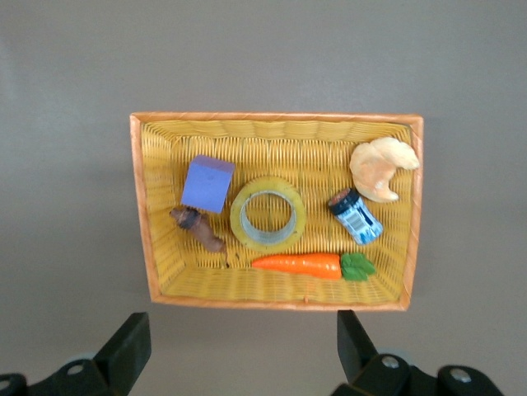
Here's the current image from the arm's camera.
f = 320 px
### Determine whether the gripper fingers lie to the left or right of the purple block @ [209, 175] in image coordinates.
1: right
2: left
1

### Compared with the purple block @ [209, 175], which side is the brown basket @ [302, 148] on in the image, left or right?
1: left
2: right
2

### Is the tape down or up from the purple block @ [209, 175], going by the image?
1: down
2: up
1

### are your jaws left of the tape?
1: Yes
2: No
1

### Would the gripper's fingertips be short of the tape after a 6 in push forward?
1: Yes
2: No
1

